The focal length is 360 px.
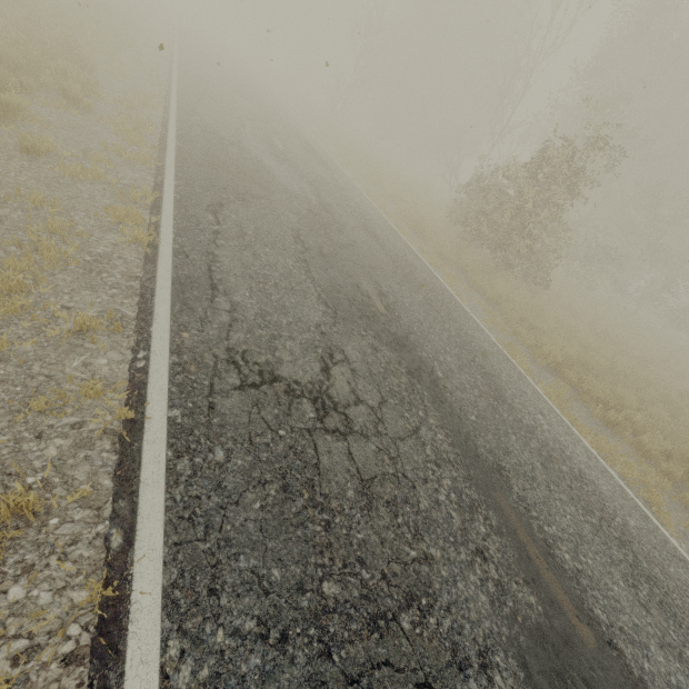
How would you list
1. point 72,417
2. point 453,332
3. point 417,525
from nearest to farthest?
point 72,417, point 417,525, point 453,332

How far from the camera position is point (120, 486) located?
266 cm

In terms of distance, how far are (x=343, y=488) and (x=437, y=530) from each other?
1.01 meters

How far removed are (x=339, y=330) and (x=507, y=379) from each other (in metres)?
3.81

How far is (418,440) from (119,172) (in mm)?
6989

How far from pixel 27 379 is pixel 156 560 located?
6.38 feet

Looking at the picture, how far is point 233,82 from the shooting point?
20.9m

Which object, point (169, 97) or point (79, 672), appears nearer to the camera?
point (79, 672)

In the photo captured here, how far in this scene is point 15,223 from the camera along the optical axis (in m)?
4.35

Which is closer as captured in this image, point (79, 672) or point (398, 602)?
point (79, 672)

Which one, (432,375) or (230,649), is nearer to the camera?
(230,649)

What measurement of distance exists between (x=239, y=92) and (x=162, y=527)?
22361mm

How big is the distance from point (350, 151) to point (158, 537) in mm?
24125

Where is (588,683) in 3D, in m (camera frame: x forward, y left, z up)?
(2.93, -2.04, -2.83)

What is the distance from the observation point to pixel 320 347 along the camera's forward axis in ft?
16.0

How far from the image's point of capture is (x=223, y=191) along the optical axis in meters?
7.61

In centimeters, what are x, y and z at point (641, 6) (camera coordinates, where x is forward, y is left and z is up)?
(1824, -1531, 1742)

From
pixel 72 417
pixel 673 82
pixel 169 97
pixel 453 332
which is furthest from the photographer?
pixel 673 82

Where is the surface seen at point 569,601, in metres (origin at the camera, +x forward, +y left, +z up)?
(3.49, -2.23, -2.54)

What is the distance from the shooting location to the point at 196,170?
7.88m

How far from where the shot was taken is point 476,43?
30.9 m

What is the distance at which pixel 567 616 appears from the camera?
3344 mm

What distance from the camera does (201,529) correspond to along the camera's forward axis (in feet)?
8.51
